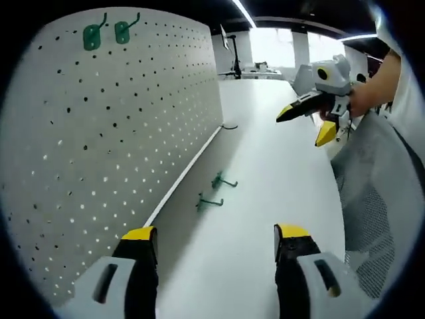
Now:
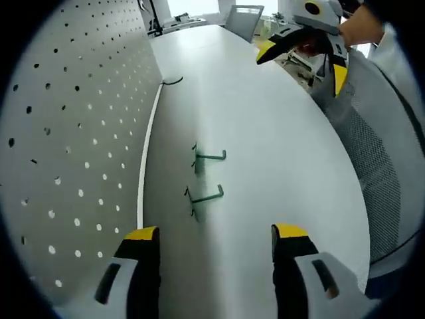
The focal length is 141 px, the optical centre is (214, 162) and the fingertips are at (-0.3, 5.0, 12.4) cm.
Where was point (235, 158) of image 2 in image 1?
[243, 188]
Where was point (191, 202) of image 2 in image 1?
[200, 200]
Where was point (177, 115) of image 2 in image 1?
[220, 151]
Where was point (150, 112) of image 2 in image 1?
[199, 149]
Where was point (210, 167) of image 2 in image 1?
[223, 188]
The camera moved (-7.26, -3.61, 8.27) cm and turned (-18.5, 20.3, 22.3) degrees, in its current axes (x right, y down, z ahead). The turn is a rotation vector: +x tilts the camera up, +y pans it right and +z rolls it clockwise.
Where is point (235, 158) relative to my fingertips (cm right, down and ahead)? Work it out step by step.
In image 1: (243, 188)
Lens distortion: small
Corrected for the turn = (243, 188) rotated by (18.5, -20.3, -22.3) degrees = (192, 140)
Shift in x = 192 - 235 = -43 px
Pixels from centre = 192 - 214 = -22 px
Depth = (focal length * move right - pixels from centre * move ahead) / shift = (141 * (-7.26) - (-22) * 8.27) / (-43) = (-1023.66 - (-181.94)) / (-43) = -841.72 / (-43) = 19.6 cm
Right of the camera = (x - centre x) * depth / focal length = (235 - 214) * 19.6 / 141 = 2.9 cm
Down from the camera = (y - centre y) * depth / focal length = (158 - 162) * 19.6 / 141 = -0.6 cm
Offset = (right, down, depth) - fingertips = (2.9, -0.6, 19.6) - (-0.3, 5.0, 12.4) = (3.2, -5.6, 7.2) cm
Would closing now pinch that exact spot? no
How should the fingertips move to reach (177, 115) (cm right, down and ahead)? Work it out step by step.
In image 1: (220, 151)
Lens distortion: too large to triangulate
Depth ~ 24.6 cm
Right of the camera ~ -6.8 cm
Down from the camera ~ -8.8 cm
Offset = (right, down, depth) - fingertips = (-6.8, -8.8, 24.6) - (-0.3, 5.0, 12.4) = (-6.5, -13.8, 12.2) cm
Would closing now pinch that exact spot? no
